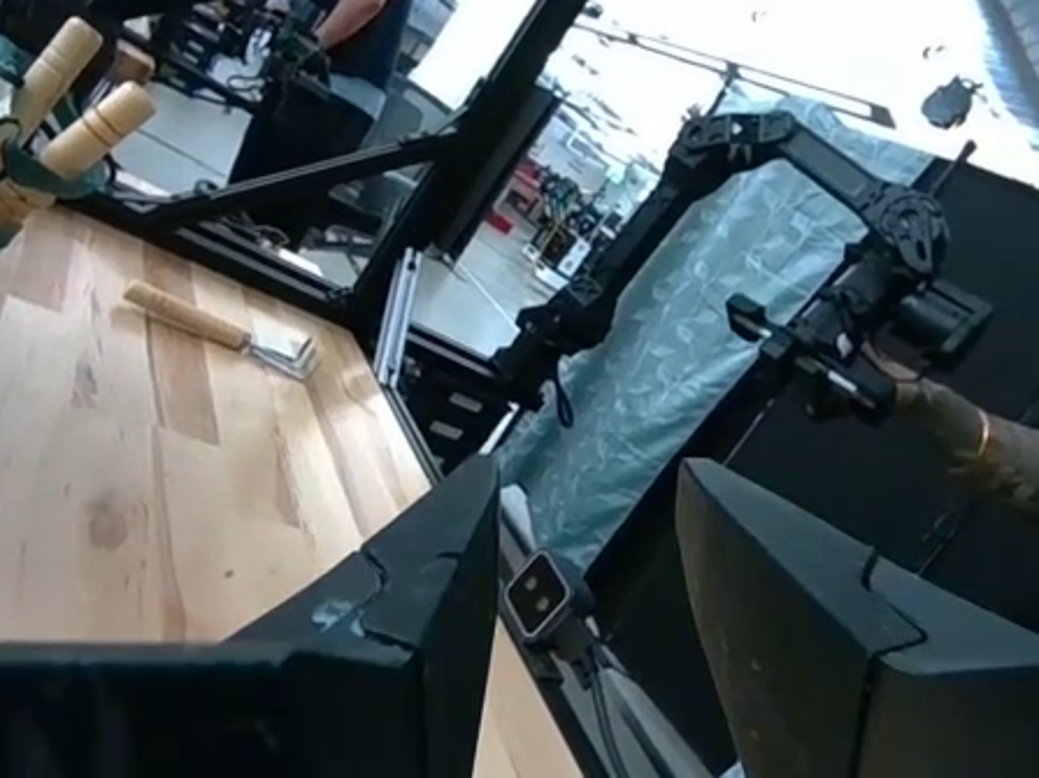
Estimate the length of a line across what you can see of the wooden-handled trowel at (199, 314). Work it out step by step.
Actual size ≈ 16.6 cm
Edge pixels: (130, 285), (314, 362)
Size in pixels = √((314 - 130)² + (362 - 285)²) = 199 px
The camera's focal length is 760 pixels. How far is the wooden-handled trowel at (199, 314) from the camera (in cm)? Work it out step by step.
Distance = focal length · actual size / size in pixels = 760 · 16.6 / 199 = 63.4 cm
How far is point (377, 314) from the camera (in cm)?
82.3
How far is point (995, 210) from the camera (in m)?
1.79
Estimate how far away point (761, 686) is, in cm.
7.6
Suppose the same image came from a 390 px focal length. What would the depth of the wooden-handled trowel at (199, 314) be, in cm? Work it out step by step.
Distance = focal length · actual size / size in pixels = 390 · 16.6 / 199 = 32.5 cm
